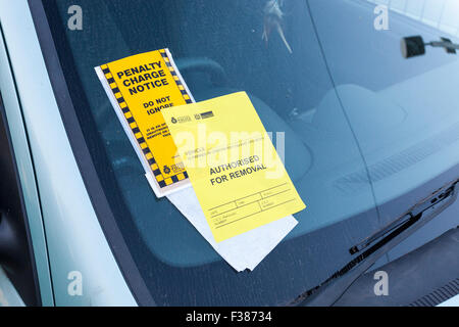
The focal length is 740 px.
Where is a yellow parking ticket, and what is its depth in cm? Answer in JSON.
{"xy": [232, 165], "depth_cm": 104.7}
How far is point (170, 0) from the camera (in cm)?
117.0
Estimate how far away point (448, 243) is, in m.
1.059
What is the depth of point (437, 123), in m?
1.176
